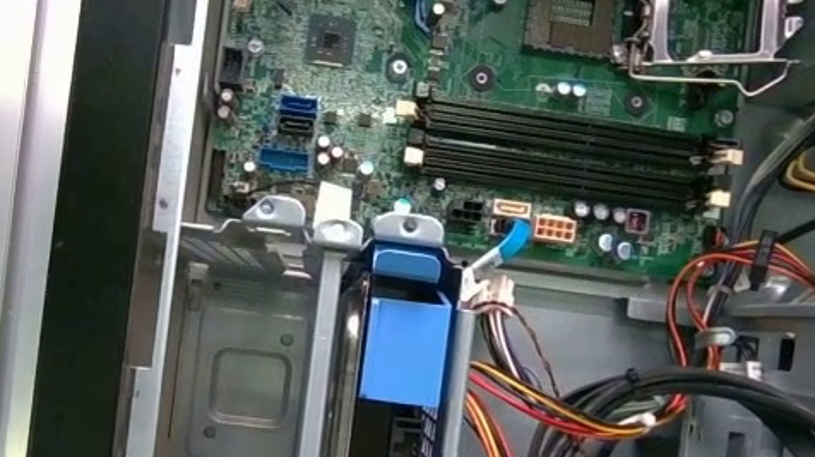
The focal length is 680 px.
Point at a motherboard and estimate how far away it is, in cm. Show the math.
Location: (423, 57)
Endpoints: (226, 33), (738, 96)
Size in the image = sqrt((738 - 226)^2 + (96 - 33)^2) = 516 px
Physical size ≈ 24.9 cm
Depth = focal length * physical size / size in the image = 680 * 24.9 / 516 = 32.8 cm
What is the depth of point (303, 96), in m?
0.313
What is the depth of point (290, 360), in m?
0.334
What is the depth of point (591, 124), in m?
0.321
